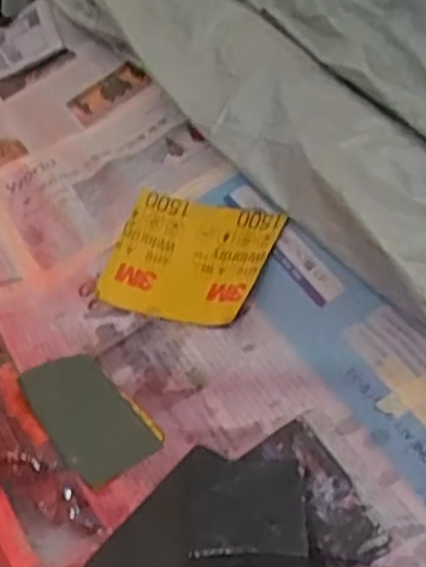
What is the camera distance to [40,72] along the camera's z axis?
1.042 meters

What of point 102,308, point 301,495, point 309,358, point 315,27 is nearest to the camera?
point 301,495

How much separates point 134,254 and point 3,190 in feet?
0.704

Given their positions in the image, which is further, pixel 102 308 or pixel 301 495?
pixel 102 308

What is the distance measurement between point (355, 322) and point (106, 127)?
0.397 m

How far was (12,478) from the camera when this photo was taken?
22.48 inches

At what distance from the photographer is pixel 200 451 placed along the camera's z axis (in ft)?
1.823

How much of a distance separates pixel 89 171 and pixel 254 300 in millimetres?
268

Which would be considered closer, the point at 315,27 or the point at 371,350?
the point at 371,350

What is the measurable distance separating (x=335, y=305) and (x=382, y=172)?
0.346ft

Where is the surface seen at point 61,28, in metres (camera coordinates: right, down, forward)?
(-0.211, -0.354, 1.127)

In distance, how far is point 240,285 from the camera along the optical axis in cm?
64.6

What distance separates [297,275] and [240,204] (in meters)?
0.094

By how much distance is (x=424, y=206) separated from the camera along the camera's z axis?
60.0cm

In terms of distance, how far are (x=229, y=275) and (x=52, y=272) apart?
17.5 centimetres

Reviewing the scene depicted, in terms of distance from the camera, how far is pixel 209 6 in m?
0.865

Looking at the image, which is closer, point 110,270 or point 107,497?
point 107,497

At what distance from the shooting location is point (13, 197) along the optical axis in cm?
82.0

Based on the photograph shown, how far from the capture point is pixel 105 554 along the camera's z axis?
50.5 cm

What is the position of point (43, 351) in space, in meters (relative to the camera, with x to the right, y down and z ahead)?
(-0.140, 0.056, 0.646)

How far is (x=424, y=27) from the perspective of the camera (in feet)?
2.507

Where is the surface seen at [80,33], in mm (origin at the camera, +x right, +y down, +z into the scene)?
(-172, -321, 1044)

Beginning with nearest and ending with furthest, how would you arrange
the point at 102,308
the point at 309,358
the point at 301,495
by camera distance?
the point at 301,495 → the point at 309,358 → the point at 102,308
